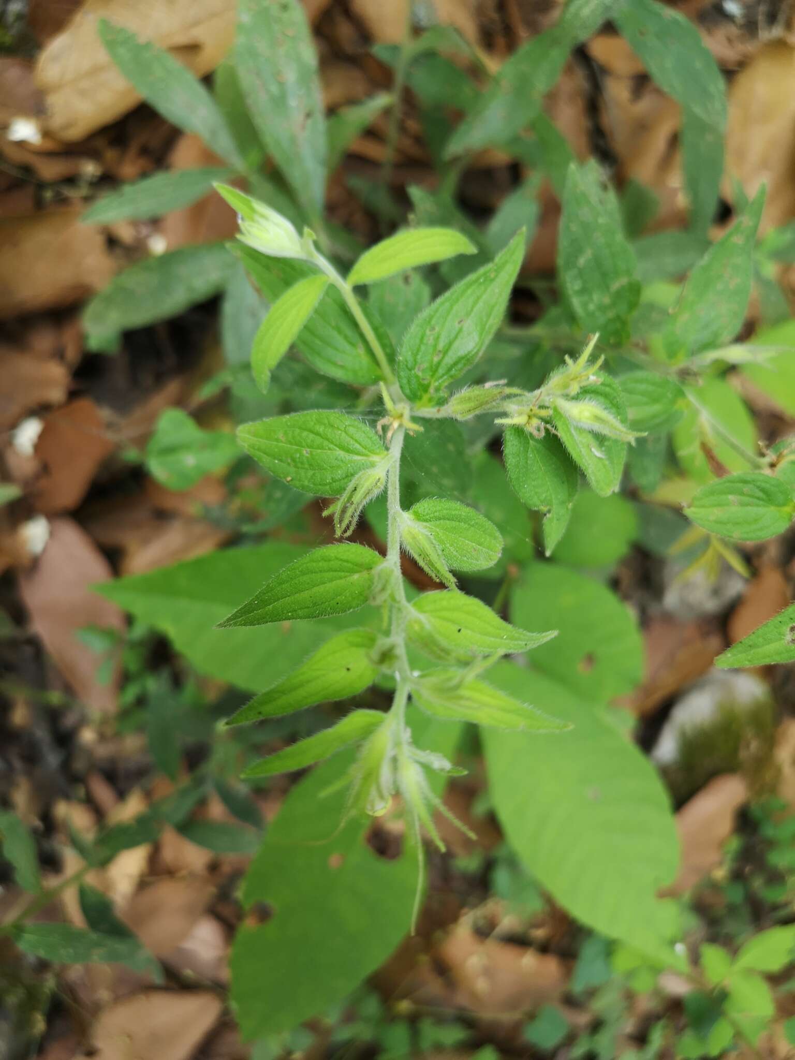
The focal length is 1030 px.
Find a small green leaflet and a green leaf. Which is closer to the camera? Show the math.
Small green leaflet: at (596, 256), depth ~ 23.5 cm
Green leaf: at (320, 902), depth ~ 29.4 cm
Compare the depths: 23.5 < 29.4
Closer to the camera: small green leaflet
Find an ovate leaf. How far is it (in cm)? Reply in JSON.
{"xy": [585, 814], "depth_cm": 29.5}
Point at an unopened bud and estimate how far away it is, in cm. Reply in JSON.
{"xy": [263, 226], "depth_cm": 19.6}
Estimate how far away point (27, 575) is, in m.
0.37
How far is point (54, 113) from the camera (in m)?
0.33
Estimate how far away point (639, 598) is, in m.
0.39
